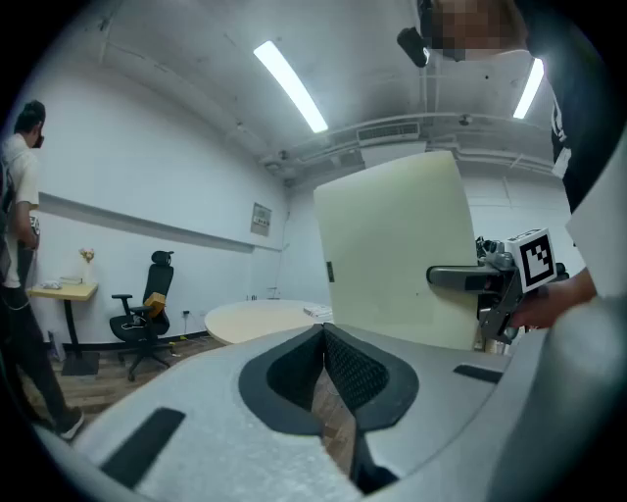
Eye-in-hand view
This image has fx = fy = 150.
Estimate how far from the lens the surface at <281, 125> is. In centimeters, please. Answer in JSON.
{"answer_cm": 179}
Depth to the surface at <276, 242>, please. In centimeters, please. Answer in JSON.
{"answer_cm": 292}
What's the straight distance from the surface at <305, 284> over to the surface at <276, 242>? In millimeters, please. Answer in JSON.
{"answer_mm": 1013}
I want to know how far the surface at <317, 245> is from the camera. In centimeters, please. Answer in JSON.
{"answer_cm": 273}
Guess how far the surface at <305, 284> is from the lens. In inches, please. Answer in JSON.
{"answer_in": 107}
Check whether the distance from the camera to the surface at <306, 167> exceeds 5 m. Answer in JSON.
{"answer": false}
